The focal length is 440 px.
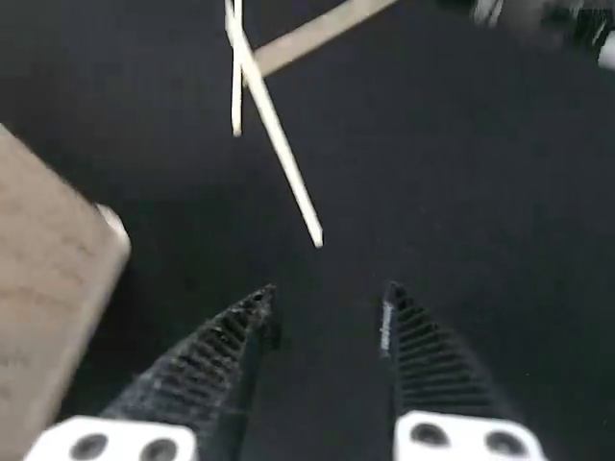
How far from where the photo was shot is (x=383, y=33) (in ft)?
1.106

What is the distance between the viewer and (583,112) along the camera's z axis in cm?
32.0

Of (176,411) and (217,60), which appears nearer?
(176,411)

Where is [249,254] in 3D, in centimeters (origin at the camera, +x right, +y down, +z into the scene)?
(-3.3, 1.9, 27.6)

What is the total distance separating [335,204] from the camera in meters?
0.290

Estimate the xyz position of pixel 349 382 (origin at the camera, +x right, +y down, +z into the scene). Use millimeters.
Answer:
(27, 89, 247)

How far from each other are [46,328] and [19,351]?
0.058 feet

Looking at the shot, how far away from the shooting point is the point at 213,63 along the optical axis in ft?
1.056

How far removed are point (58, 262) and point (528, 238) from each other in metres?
0.273

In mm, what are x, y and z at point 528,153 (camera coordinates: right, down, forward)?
(158, -50, 308)

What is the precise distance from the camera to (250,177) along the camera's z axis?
0.964 feet

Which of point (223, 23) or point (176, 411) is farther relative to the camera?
point (223, 23)

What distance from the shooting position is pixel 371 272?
0.275 meters

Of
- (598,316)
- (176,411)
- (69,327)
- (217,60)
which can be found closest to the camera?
(176,411)

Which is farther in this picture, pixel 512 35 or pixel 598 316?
pixel 512 35

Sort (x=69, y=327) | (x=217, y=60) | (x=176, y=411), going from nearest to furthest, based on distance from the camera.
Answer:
1. (x=176, y=411)
2. (x=69, y=327)
3. (x=217, y=60)

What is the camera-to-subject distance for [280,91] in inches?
12.47

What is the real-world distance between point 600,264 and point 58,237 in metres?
0.313

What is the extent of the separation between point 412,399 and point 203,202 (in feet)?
0.734

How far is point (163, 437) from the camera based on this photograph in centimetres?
7.4

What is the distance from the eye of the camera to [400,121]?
0.313 metres

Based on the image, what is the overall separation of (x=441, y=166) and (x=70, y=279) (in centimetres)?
23.7

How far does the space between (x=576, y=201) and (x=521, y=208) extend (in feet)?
0.128
